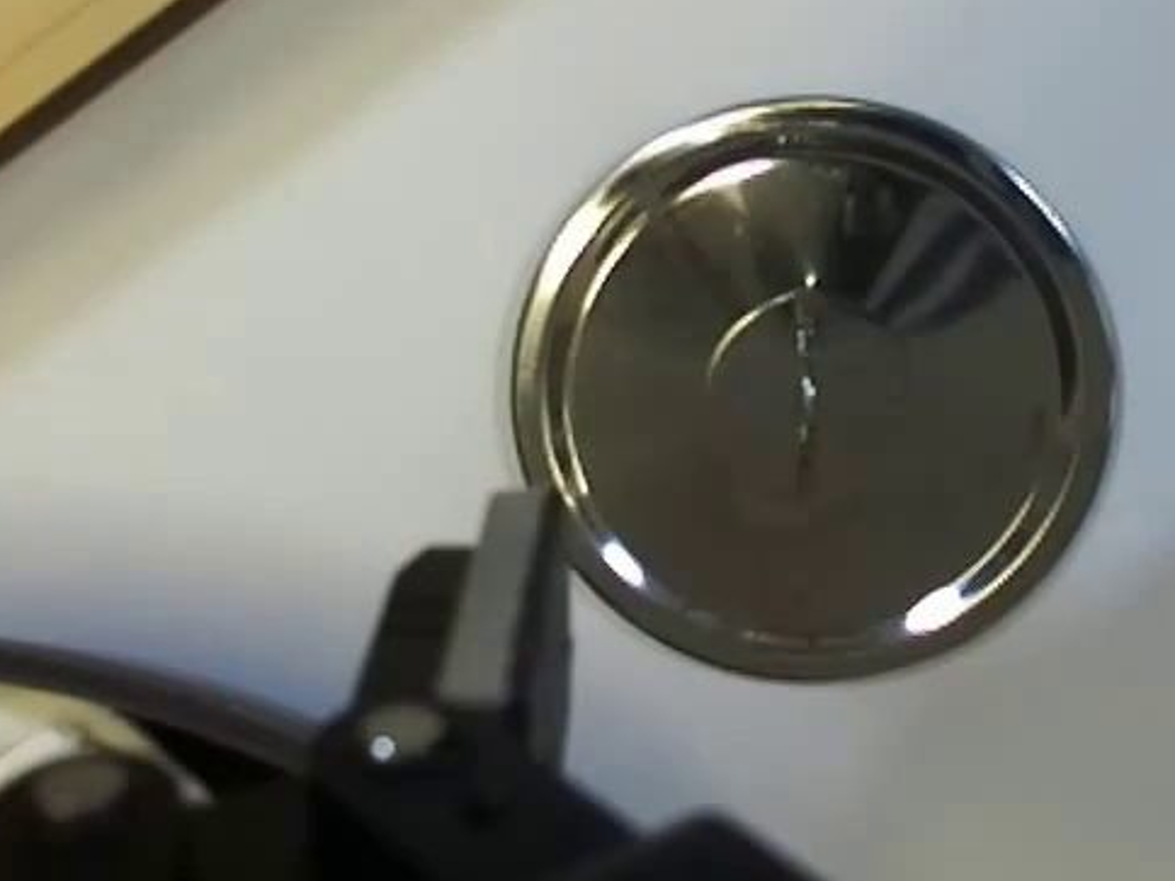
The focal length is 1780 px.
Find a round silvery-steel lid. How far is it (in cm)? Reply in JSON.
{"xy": [814, 336], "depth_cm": 29.2}
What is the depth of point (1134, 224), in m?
0.29
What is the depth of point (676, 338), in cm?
29.4
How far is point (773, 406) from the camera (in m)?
0.29
